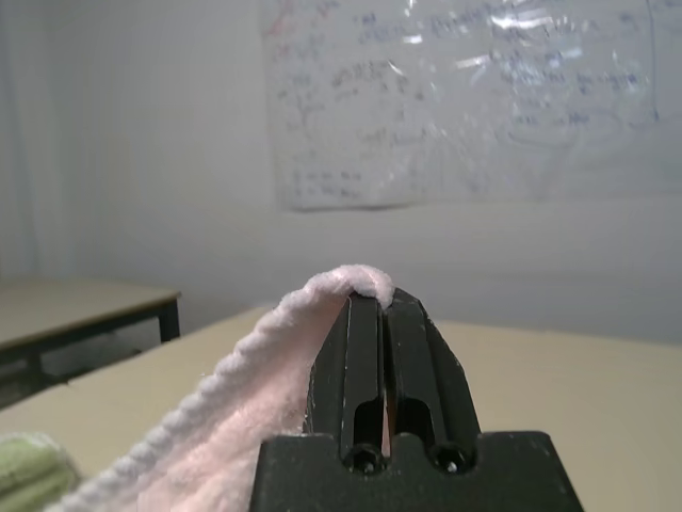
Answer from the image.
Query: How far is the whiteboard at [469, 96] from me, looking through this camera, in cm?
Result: Somewhere near 113.0cm.
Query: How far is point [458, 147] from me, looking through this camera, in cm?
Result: Somewhere near 116.6cm.
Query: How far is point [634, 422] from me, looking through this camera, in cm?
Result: Somewhere near 54.5cm.
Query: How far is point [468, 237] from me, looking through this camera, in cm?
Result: Somewhere near 119.5cm.
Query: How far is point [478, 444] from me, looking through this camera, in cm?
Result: Somewhere near 6.5cm.
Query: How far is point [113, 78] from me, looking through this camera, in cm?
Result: Somewhere near 174.2cm.
